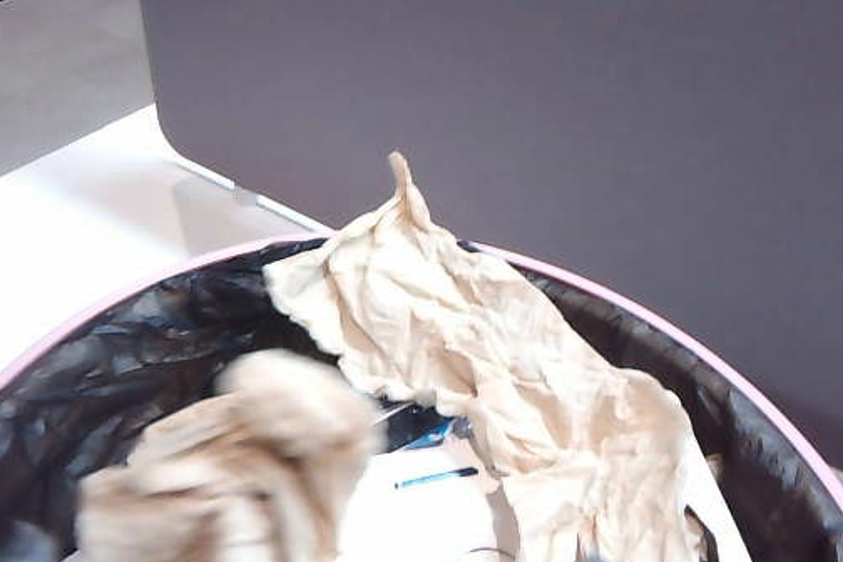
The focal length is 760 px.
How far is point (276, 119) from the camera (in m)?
0.625
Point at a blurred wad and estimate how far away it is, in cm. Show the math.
Pixel: (235, 510)
Opposite edges: (77, 508), (347, 508)
Size in the image = 347 − 77 = 270 px
True size ≈ 5.6 cm
Distance from the camera = focal length × true size / size in the image = 760 × 5.6 / 270 = 15.8 cm
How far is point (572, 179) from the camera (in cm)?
49.3
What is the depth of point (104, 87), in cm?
230.1
